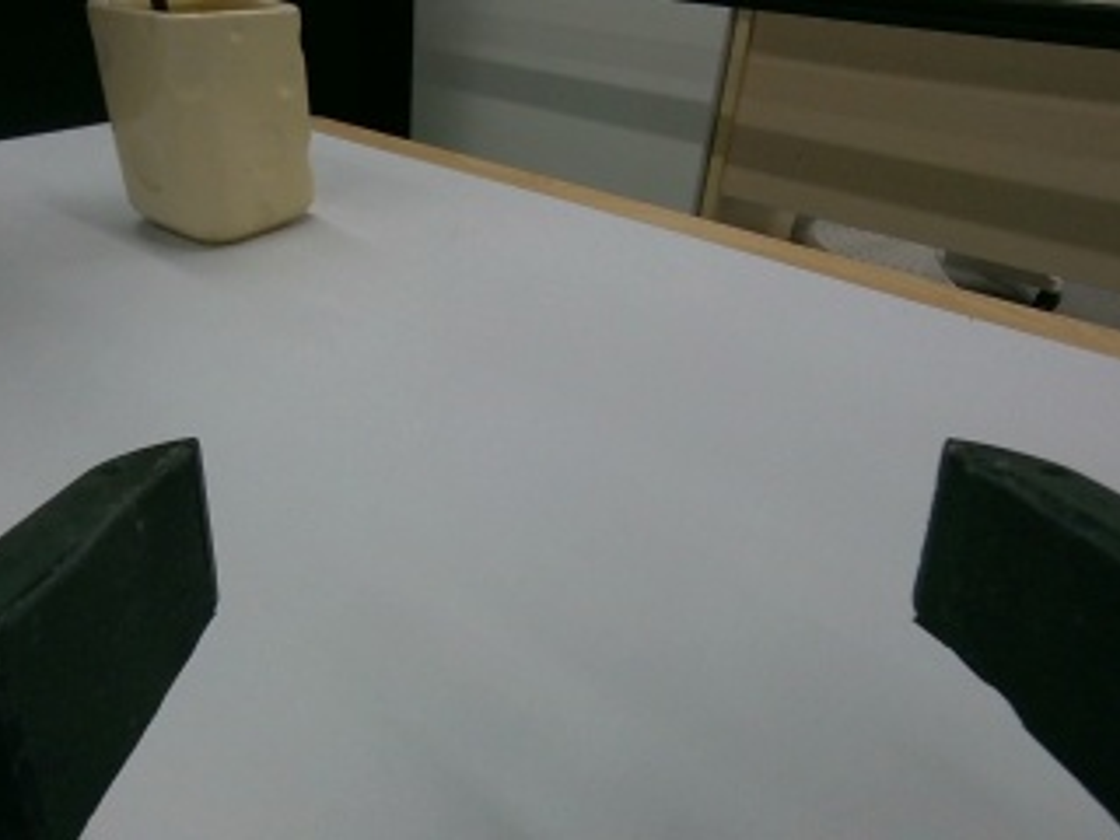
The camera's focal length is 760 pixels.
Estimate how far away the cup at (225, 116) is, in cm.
37.8
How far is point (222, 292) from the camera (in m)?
0.354
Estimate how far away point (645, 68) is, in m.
1.459
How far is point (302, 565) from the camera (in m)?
0.212
